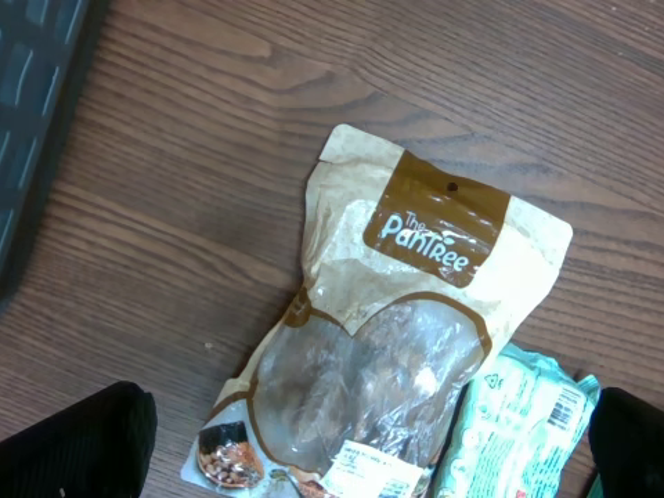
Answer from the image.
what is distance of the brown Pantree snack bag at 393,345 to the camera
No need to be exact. 24 centimetres
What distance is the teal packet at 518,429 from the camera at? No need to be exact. 26 centimetres
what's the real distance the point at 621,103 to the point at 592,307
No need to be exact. 13 centimetres
